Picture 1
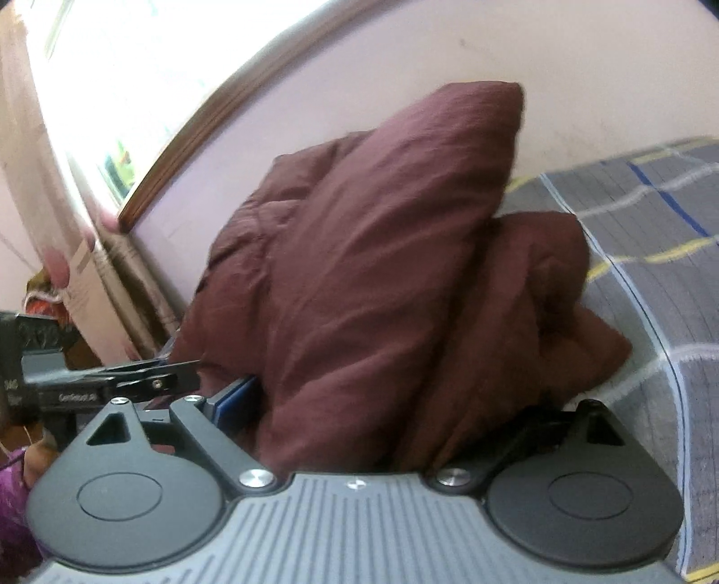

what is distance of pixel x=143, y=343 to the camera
81.9 centimetres
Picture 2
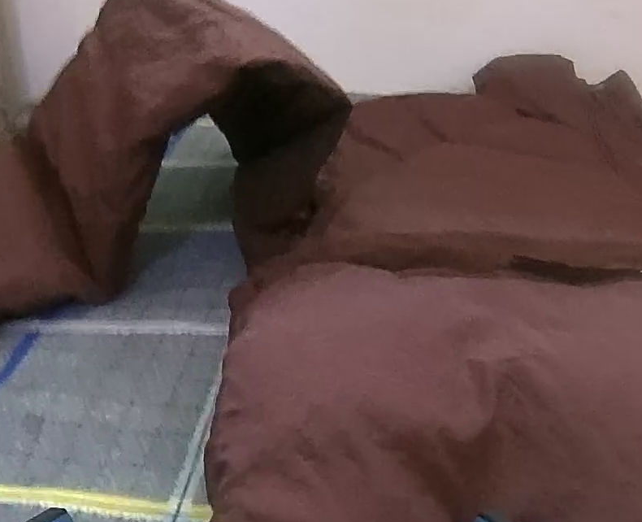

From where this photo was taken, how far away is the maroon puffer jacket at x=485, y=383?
17.1 centimetres
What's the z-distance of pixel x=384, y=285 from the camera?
24.1 centimetres
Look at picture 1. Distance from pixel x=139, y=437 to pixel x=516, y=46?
51.1 centimetres
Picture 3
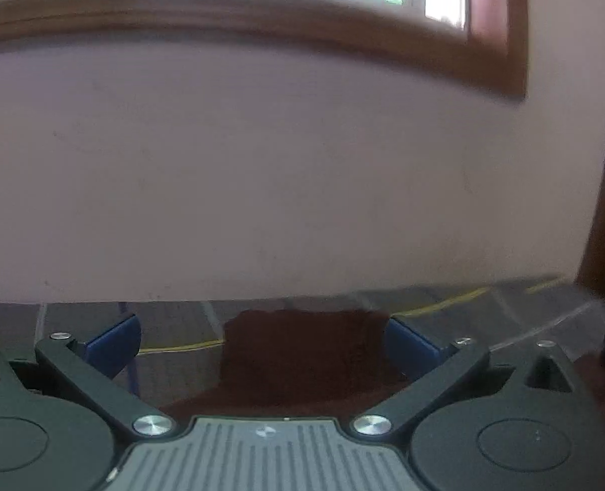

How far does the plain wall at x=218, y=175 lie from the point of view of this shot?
44.6 centimetres
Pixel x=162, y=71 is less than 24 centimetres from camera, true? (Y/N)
N
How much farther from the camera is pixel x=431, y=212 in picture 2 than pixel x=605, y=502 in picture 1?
26.9 centimetres
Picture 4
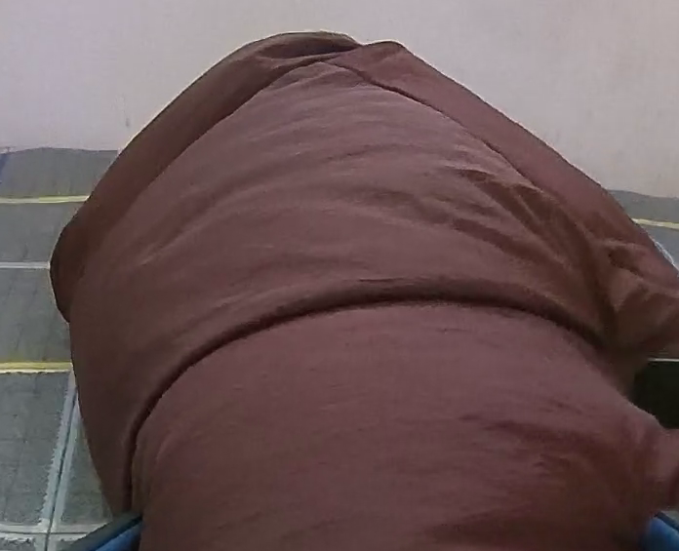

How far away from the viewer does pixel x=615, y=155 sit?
64.8 centimetres
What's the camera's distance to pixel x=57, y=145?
59.0 centimetres
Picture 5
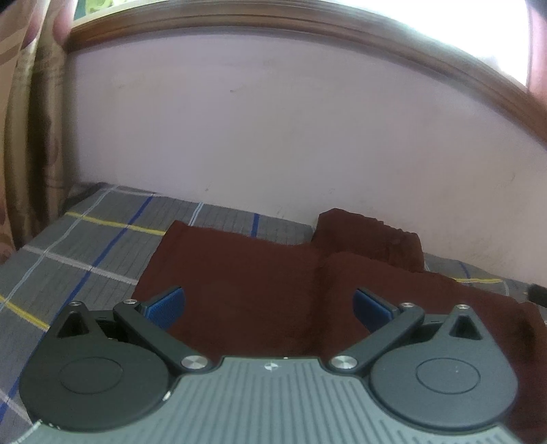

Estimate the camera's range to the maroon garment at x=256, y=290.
27.6 centimetres
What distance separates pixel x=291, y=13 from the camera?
30.8 centimetres
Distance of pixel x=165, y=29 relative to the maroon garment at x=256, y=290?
47.8 centimetres
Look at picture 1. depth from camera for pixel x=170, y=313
90.6 centimetres
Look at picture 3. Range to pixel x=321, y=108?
46.9 centimetres
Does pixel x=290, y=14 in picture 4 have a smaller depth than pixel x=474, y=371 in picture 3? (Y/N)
N
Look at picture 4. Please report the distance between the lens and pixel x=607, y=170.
65.2 centimetres
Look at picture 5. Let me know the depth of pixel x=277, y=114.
39.6 centimetres
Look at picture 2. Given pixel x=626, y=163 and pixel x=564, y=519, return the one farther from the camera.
pixel x=626, y=163
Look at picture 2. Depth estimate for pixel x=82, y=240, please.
30.1 centimetres
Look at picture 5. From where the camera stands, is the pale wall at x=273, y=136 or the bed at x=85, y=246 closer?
the bed
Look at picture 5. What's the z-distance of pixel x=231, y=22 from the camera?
32.4 centimetres
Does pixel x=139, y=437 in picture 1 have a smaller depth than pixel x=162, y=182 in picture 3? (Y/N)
Y
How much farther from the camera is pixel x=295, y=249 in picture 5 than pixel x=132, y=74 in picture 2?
4.9 centimetres
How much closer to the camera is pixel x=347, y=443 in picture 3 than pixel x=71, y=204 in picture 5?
38.2 centimetres
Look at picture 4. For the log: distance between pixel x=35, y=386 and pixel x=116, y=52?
36.6 centimetres
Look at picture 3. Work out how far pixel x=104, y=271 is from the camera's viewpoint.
42.6 centimetres
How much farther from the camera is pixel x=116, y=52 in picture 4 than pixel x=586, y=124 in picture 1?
23.3 centimetres
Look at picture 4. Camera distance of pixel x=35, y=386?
28.7 centimetres
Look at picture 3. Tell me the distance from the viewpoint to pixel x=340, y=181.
51.2 centimetres
